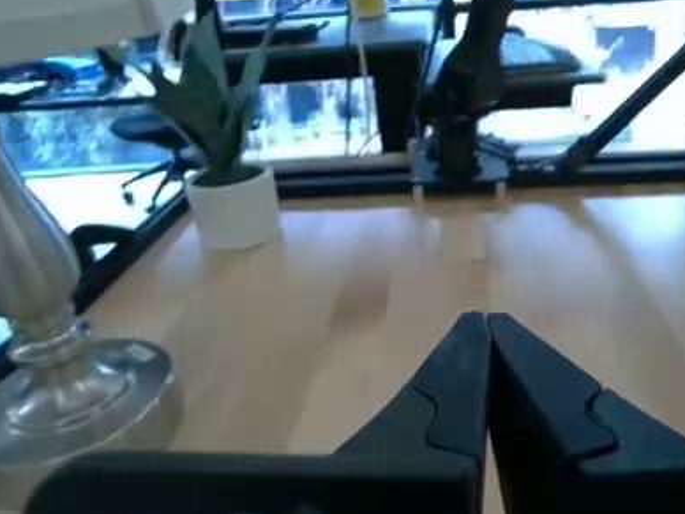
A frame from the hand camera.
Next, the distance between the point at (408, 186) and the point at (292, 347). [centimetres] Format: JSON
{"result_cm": 34.7}

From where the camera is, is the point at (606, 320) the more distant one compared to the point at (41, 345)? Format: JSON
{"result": true}

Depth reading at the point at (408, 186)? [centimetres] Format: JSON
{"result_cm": 75.4}

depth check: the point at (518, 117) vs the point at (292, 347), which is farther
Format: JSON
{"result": "point at (518, 117)"}

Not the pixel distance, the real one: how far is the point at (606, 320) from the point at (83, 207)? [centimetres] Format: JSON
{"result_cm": 313.2}

